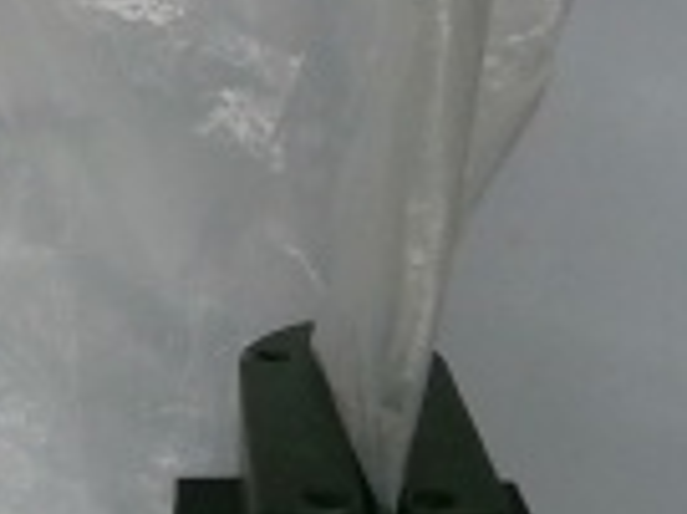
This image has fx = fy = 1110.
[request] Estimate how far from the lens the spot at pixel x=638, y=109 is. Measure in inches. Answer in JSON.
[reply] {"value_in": 6.1}
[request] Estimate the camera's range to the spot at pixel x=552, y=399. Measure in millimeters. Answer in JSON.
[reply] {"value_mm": 138}
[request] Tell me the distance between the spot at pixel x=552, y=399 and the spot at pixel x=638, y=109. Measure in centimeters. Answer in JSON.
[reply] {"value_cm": 4.4}
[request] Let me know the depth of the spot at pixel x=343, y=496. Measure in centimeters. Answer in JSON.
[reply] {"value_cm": 8.0}
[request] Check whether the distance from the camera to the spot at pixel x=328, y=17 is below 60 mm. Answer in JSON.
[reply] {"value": false}
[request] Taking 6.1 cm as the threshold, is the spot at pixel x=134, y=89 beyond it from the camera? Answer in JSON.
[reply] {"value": true}
